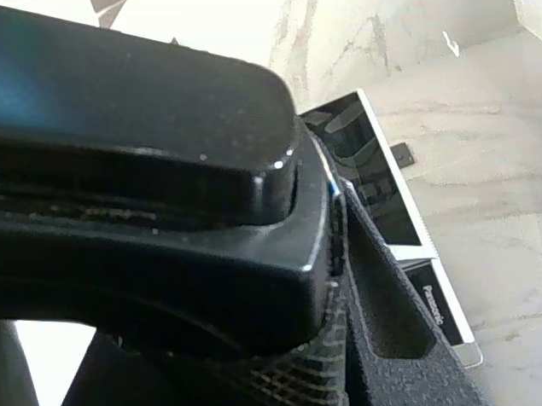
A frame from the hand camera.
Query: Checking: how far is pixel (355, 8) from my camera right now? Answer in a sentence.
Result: From the viewpoint of this photo, pixel (355, 8) is 5 ft away.
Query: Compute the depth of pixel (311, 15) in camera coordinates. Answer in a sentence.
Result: The scene depth at pixel (311, 15) is 5 ft.
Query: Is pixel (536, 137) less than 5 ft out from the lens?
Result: Yes
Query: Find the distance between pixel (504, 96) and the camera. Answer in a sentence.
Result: Pixel (504, 96) has a depth from the camera of 4 ft.
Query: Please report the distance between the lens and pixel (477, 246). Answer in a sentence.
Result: The range from the camera to pixel (477, 246) is 3 ft.
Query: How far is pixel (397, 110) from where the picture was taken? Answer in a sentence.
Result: In this image, the depth of pixel (397, 110) is roughly 5 ft.
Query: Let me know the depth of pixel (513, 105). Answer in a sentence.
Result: Pixel (513, 105) sits 4 ft from the camera.
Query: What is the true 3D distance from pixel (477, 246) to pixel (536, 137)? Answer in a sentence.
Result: The straight-line distance between pixel (477, 246) and pixel (536, 137) is 1 ft.
